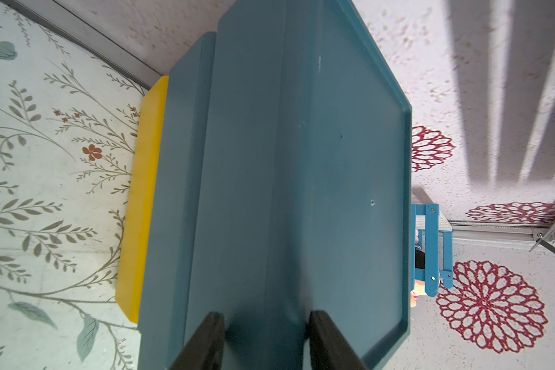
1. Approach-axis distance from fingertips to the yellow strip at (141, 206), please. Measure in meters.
0.098 m
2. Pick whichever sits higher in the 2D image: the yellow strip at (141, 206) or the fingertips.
the yellow strip at (141, 206)
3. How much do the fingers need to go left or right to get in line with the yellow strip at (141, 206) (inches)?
left 4.2 in
